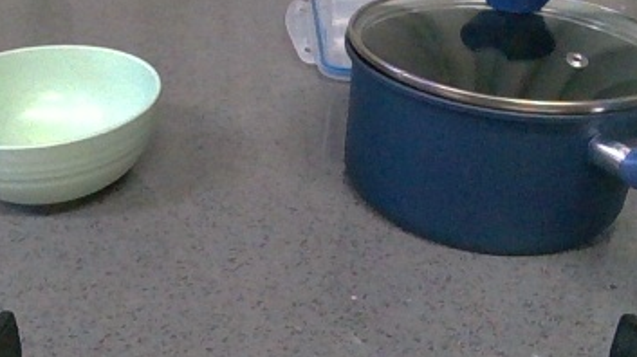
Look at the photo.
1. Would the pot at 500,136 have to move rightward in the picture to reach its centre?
no
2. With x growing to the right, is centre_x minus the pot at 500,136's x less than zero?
yes
